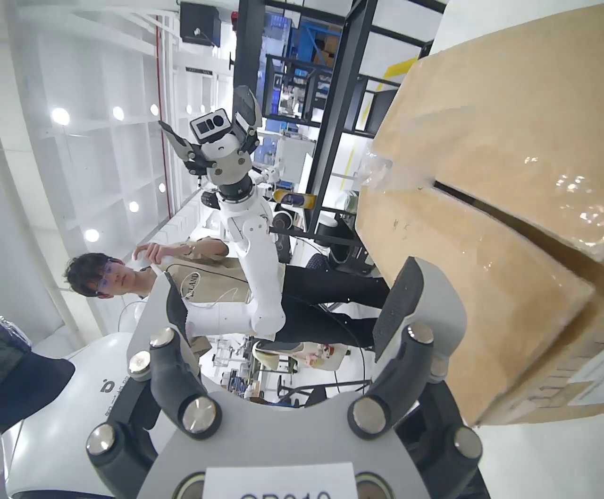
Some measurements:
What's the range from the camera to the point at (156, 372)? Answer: roughly 66 mm
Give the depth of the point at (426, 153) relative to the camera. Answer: roughly 223 mm
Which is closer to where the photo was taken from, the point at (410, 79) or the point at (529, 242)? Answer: the point at (529, 242)
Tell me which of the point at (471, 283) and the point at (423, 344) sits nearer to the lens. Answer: the point at (423, 344)
